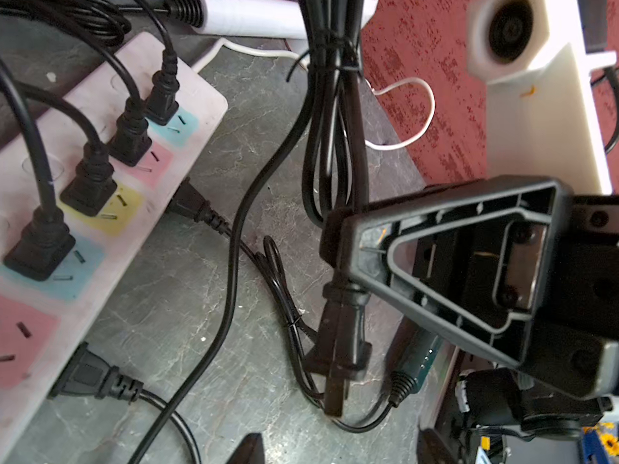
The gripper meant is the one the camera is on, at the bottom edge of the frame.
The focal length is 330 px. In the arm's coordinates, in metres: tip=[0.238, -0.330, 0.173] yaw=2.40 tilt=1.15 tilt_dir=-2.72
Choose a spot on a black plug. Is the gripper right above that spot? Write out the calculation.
Black plug: pixel (340, 346)
Going straight down, the gripper lands at: (166, 455)
Error right in the image ≈ -0.007 m, ignoring height (the point only appears right of the landing spot because of the viewpoint)
Error up in the image ≈ 0.024 m
Image right, in the arm's axes = (cos(yaw), sin(yaw)) = (cos(2.40), sin(2.40)) = (-0.737, 0.675)
Image up, in the arm's axes = (-sin(yaw), cos(yaw)) = (-0.675, -0.737)
Move = error right · image right + error up · image up = -0.007 · (-0.737, 0.675) + 0.024 · (-0.675, -0.737) = (-0.011, -0.022) m
New position = tip + move = (0.238, -0.330) + (-0.011, -0.022) = (0.227, -0.352) m
Length of the move = √((-0.011)² + (-0.022)²) = 0.025 m
Lined up (within 0.02 m)? 0.025 ≥ 0.02, so no
